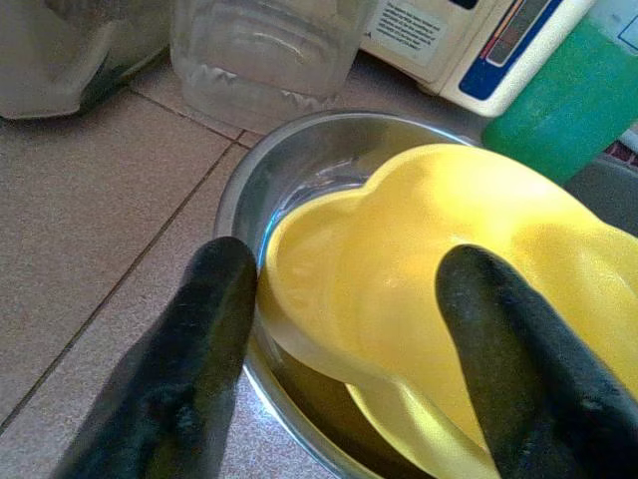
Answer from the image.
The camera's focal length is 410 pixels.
- Estimate how far from the lens point (128, 53) is. Answer in cm. A rough figure will do. Number only.
= 16
- Can you tell how far point (29, 421) is from the camera? Answer in cm. A rough figure will do. Number only.
= 11
- please estimate depth for the yellow plastic bowl @ (399, 269)
Answer in cm. A rough figure will do. Number only.
= 15
- What is the distance between the camera and point (375, 413)? Answer in cm. A rough figure will do. Number only.
= 9
- Need to know if point (75, 42) is further from the camera than point (571, 140).
= No.
- How far does the camera sit from point (73, 302)? Answer in cm. A rough figure will do. Number only.
= 13
- What is the distance between point (29, 421) and the yellow plastic bowl @ (399, 269), measured point to point? Answer in cm. A rough figure will do. Number only.
= 12
